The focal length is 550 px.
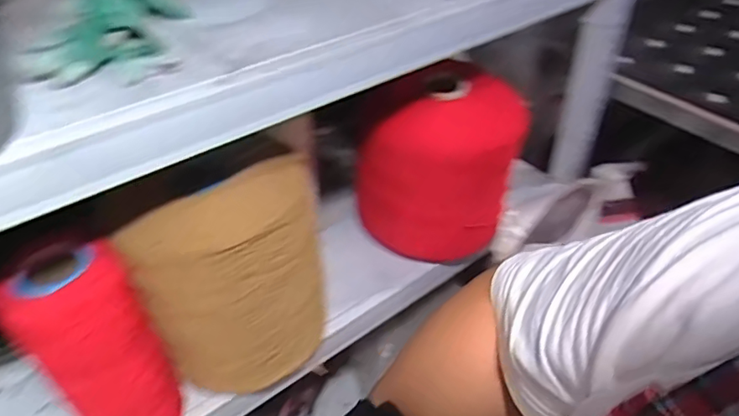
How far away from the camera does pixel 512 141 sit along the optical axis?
0.780 meters

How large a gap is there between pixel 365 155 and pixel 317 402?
2.219ft

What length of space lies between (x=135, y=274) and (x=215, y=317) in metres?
0.102

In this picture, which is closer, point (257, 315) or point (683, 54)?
point (257, 315)

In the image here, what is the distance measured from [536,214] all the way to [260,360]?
0.529 meters

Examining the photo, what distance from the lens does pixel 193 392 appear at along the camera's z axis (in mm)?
775

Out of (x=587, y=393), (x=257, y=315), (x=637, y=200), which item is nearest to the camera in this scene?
(x=587, y=393)

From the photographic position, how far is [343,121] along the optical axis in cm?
119.1

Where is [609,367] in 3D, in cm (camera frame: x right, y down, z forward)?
(10.8, 7.2, 24.4)

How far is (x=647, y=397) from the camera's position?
19.7cm

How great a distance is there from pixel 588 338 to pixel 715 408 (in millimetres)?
77

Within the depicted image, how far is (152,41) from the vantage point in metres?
0.588

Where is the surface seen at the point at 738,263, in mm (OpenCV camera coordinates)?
(139, 21, 203)

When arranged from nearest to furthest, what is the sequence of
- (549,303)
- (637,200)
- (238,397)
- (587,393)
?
1. (587,393)
2. (549,303)
3. (238,397)
4. (637,200)

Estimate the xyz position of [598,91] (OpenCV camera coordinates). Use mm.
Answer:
(476, -241, 1128)

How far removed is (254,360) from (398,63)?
1.416 feet

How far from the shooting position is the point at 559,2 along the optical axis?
846mm

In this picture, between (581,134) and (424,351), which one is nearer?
(424,351)

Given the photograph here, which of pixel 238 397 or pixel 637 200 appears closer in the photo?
pixel 238 397

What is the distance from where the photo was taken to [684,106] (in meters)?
1.039

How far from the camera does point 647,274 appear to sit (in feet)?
0.776

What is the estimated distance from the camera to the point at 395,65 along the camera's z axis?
68.8cm

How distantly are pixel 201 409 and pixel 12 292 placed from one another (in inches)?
12.41
